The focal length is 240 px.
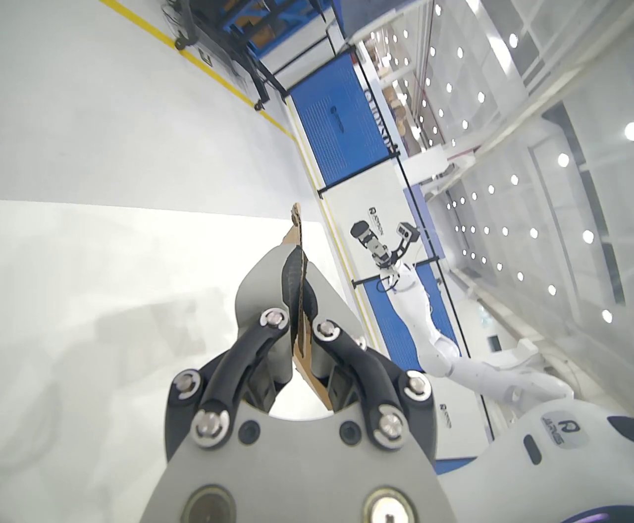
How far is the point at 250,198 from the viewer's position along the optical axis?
1777 mm

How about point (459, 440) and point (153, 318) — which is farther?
point (459, 440)

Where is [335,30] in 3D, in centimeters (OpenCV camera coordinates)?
(38.2, -274.6, 261.2)

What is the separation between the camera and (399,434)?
0.184 ft

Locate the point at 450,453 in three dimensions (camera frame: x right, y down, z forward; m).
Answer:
(2.031, 2.584, 3.072)

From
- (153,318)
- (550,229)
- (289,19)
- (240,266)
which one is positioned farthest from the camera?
(550,229)

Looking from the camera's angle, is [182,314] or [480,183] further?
[480,183]

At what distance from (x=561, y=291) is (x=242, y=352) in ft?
20.04

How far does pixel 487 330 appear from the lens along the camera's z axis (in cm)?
511.2

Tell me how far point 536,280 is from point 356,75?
16.736 ft

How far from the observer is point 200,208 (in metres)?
1.29

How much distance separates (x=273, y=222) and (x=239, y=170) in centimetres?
135.4

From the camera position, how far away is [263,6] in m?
1.91

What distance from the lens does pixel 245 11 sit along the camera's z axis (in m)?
1.85

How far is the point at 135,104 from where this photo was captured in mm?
1090

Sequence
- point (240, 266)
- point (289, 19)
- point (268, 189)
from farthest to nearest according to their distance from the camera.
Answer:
1. point (289, 19)
2. point (268, 189)
3. point (240, 266)

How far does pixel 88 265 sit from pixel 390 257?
678 mm

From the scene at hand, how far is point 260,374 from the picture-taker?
8.0 centimetres

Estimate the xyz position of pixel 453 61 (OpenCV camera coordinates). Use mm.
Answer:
(2759, -3724, 4029)

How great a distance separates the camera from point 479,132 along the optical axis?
409.8 cm

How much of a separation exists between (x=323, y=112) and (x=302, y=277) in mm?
3858

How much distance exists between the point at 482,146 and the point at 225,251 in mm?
5496

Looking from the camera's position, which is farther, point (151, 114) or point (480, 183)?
point (480, 183)
